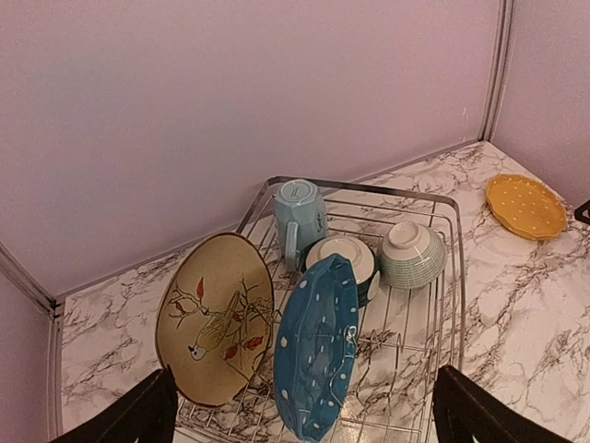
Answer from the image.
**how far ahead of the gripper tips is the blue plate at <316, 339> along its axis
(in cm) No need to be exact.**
16

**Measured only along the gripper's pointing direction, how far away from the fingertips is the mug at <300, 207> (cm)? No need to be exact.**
33

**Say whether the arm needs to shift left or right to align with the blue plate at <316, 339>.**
right

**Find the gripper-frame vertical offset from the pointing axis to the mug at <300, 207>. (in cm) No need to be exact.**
down by 6

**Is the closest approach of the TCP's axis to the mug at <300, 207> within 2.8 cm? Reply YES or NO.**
NO

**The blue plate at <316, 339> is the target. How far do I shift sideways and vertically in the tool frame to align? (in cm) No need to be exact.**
right by 1; down by 13

